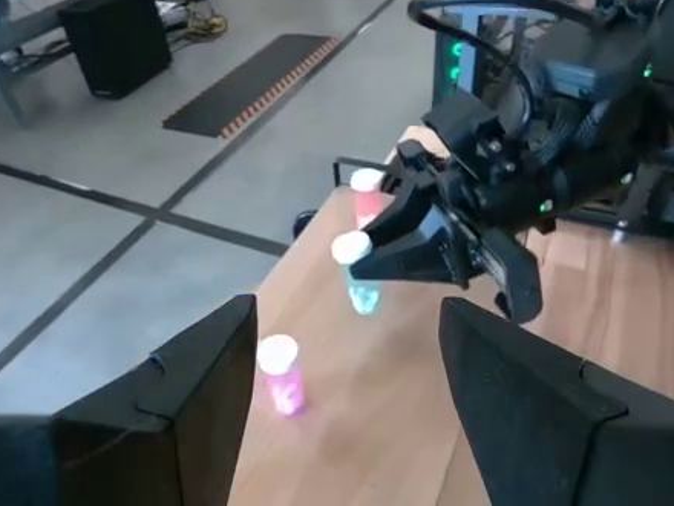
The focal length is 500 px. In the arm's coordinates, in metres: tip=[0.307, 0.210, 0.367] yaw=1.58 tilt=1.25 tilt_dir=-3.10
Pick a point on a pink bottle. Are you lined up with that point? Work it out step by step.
Pink bottle: at (278, 371)
Going straight down, the gripper lands: below the image
Error right in the image ~ -0.055 m
Error up in the image ~ 0.118 m
Image right, in the arm's axes = (cos(yaw), sin(yaw)) = (cos(1.58), sin(1.58)) = (-0.009, 1.000)
Image up, in the arm's axes = (-sin(yaw), cos(yaw)) = (-1.000, -0.009)
Move = error right * image right + error up * image up = -0.055 * (-0.009, 1.000) + 0.118 * (-1.000, -0.009) = (-0.118, -0.056) m
New position = tip + move = (0.307, 0.210) + (-0.118, -0.056) = (0.189, 0.154) m
Distance to move = sqrt((-0.118)**2 + (-0.056)**2) = 0.131 m
Lined up (within 0.02 m)? 0.131 >= 0.02, so no
